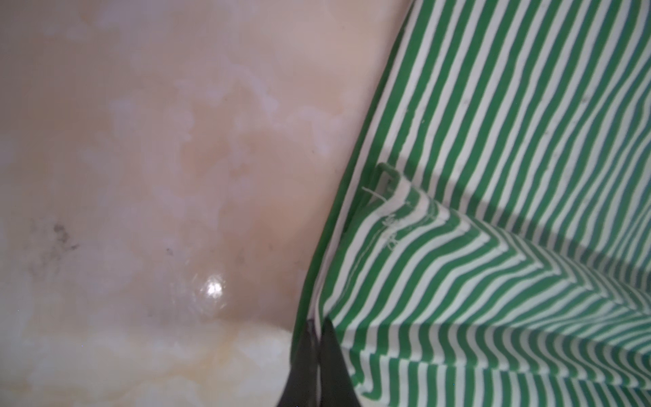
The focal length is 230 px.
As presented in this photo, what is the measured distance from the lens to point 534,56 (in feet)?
0.316

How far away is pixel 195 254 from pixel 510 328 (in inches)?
6.13

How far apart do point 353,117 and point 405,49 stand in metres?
0.031

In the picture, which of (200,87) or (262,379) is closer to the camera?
(200,87)

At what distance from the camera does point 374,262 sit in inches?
3.72

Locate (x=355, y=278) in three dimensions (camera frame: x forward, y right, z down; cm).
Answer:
(9.5, 1.5, 2.9)

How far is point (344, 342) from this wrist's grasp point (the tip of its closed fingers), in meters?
0.014

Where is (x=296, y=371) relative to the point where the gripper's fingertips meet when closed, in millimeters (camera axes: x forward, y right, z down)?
(-27, -6, -5)

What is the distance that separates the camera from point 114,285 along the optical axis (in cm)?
9.0

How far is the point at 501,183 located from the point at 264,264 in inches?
4.38

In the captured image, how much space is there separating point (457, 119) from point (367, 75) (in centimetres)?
4.2

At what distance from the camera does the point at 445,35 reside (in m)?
0.089

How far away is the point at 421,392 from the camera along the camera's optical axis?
109 mm

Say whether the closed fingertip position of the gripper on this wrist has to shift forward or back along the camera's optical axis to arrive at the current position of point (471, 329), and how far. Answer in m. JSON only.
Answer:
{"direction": "forward", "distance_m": 0.018}

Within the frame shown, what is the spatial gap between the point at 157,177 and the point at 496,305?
0.521ft

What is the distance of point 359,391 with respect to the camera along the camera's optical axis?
0.326ft

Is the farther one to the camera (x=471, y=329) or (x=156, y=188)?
(x=471, y=329)

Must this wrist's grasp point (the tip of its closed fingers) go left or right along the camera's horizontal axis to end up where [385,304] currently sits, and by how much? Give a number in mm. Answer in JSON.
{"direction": "right", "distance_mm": 30}

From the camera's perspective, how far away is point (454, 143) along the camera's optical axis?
9.7 cm

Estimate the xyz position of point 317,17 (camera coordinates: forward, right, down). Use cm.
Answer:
(8.5, 0.0, -6.4)

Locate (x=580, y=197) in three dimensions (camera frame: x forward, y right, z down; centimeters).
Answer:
(11.0, 12.7, -0.3)

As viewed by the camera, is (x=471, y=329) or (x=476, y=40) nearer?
(x=476, y=40)

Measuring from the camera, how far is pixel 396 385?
10.5 centimetres

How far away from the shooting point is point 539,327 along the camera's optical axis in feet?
0.386

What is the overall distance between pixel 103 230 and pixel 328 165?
89 millimetres
